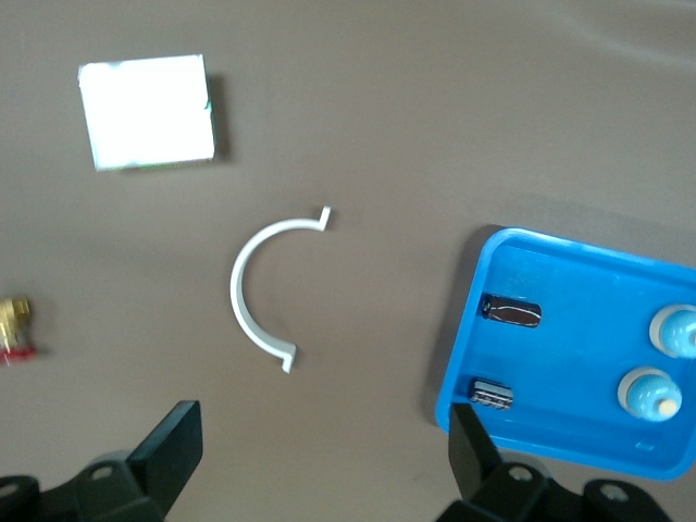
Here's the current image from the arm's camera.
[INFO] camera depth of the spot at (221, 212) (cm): 49.3
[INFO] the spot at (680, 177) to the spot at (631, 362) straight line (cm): 23.1
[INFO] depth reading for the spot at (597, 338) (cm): 52.1
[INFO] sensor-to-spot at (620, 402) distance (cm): 52.9
